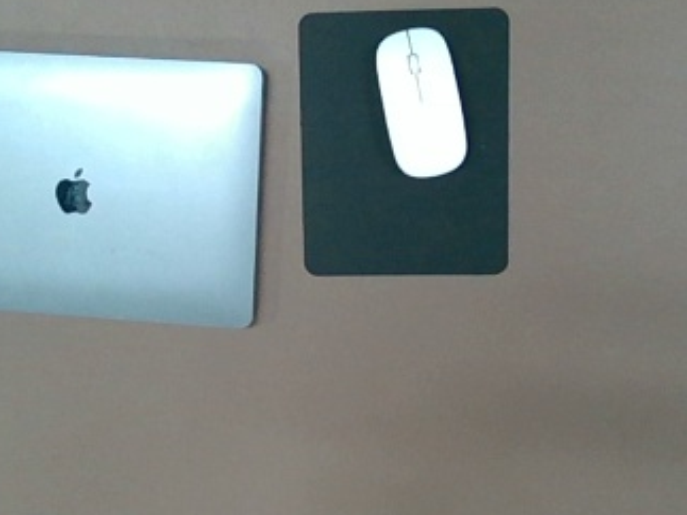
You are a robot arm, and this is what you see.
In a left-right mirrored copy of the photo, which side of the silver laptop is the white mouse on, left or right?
left

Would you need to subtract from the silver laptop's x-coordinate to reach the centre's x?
no

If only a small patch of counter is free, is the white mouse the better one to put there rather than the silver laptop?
yes

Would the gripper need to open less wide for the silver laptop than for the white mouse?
no

